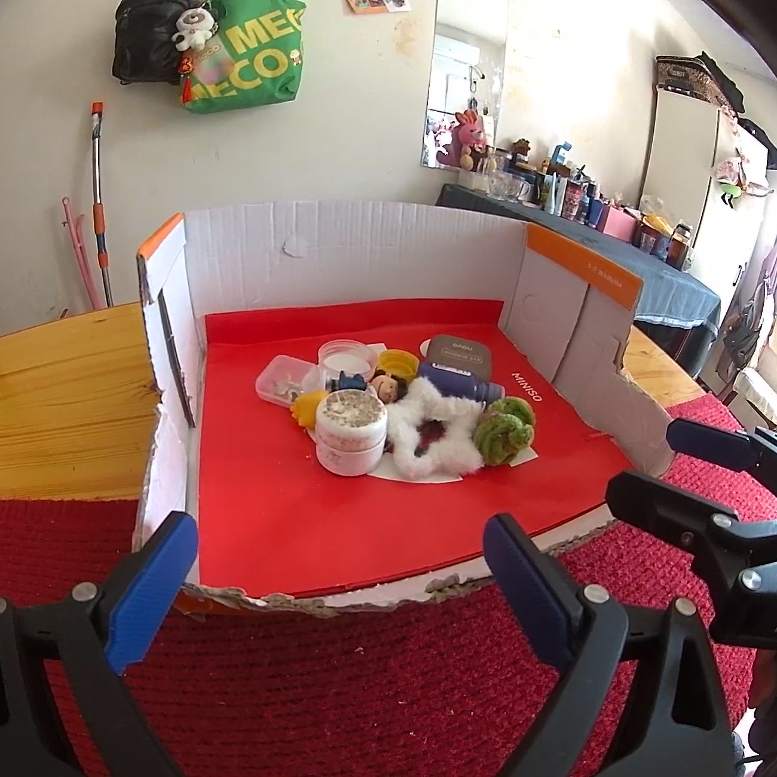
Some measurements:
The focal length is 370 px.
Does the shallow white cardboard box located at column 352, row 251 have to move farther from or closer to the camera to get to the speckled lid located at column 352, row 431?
closer
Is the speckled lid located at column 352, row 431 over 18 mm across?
yes
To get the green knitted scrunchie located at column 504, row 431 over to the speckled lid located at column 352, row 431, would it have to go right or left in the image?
left
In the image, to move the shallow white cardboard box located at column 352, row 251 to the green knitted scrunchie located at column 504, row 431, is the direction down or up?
down
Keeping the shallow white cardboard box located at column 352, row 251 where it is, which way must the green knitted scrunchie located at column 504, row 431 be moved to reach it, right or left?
left
